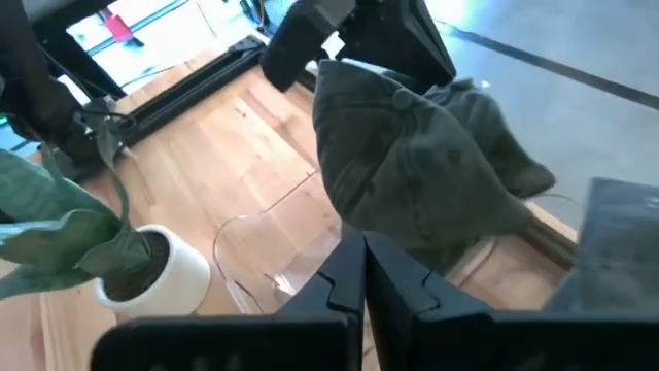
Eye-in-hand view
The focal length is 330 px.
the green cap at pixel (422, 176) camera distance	8.6 in
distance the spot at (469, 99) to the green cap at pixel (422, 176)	2.3 in
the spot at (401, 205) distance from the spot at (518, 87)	63.7 in
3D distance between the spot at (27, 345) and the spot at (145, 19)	121.7 in
